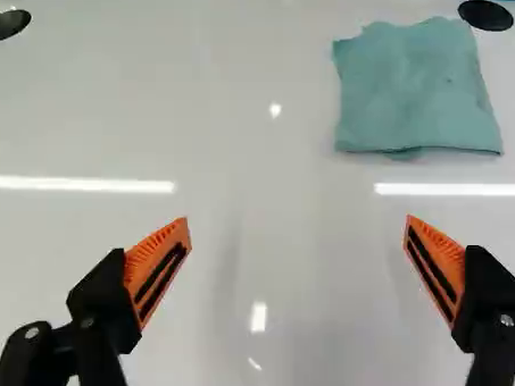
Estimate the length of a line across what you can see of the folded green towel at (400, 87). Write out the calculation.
Actual size ≈ 18.9 cm
Opposite edges: (340, 90), (485, 85)
Size in the image = √((485 − 340)² + (90 − 85)²) = 145 px
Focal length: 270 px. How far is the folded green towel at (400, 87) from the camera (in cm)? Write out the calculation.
Depth = focal length × actual size ÷ size in the image = 270 × 18.9 ÷ 145 = 35.2 cm
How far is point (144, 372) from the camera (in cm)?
21.5
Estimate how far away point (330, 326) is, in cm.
23.0
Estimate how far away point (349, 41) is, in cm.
40.4
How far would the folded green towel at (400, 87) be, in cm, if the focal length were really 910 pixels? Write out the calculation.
Depth = focal length × actual size ÷ size in the image = 910 × 18.9 ÷ 145 = 118.6 cm
